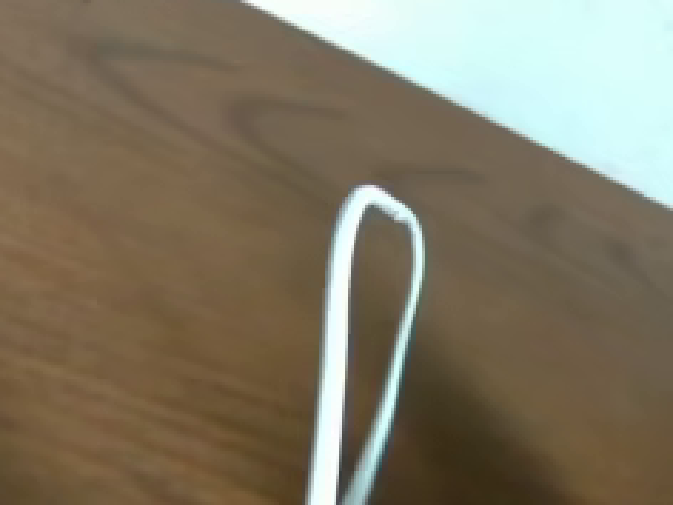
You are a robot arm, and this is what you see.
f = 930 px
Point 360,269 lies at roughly 20.8 in from the camera.
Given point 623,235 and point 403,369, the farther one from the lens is point 623,235.
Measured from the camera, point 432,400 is 19.8 in away.
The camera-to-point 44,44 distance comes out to 18.8 in.
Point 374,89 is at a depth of 25.1 in.
